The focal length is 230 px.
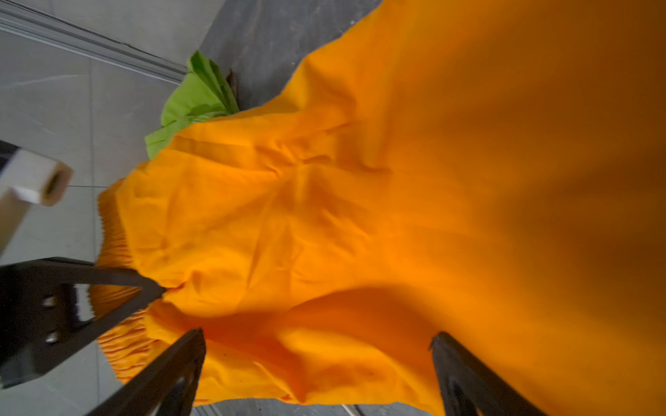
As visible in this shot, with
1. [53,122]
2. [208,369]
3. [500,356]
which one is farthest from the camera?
[53,122]

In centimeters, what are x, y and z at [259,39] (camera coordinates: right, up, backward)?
(-8.4, 22.2, -32.8)

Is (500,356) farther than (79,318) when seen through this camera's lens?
No

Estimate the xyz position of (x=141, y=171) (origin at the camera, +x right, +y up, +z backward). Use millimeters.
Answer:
(-141, 27, -185)

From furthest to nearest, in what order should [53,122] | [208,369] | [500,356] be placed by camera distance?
[53,122] → [208,369] → [500,356]

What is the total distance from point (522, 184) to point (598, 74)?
5.4cm

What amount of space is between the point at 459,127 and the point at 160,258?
227 mm

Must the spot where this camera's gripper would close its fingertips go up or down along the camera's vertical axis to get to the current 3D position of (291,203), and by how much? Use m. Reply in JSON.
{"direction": "up", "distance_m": 0.054}

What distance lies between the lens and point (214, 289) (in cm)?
18.1

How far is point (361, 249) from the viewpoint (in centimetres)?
17.0

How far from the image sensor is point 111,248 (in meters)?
0.19

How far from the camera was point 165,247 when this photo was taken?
182mm

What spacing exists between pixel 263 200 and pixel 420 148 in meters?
0.12

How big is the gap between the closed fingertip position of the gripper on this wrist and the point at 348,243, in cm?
8.4

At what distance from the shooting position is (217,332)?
0.18m

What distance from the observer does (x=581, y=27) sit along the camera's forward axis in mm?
112

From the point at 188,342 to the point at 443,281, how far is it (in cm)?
14.0

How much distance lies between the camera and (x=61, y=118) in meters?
0.47

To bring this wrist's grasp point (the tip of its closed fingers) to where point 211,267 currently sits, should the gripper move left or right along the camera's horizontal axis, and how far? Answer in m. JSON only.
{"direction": "left", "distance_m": 0.083}

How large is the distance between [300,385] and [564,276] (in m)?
0.16

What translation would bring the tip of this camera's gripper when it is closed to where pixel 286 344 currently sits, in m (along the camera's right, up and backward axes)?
(-0.023, -0.041, -0.074)

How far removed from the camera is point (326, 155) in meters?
0.18

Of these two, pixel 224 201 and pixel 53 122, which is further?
pixel 53 122

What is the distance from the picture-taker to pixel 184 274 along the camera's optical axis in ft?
0.60

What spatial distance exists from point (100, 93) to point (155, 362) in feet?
2.21

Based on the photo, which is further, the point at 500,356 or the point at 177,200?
the point at 177,200

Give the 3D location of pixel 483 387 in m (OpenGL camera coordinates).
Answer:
(0.046, -0.047, -0.065)
